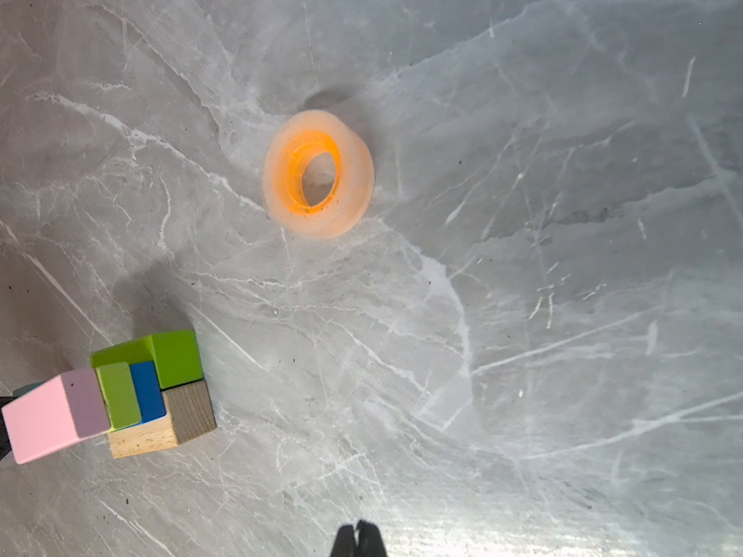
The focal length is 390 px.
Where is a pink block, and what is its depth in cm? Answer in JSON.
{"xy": [57, 414], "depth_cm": 17.6}
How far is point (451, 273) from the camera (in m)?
0.170
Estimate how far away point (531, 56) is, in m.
0.151
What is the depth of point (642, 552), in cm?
14.7
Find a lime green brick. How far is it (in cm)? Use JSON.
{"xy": [115, 378], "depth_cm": 19.2}
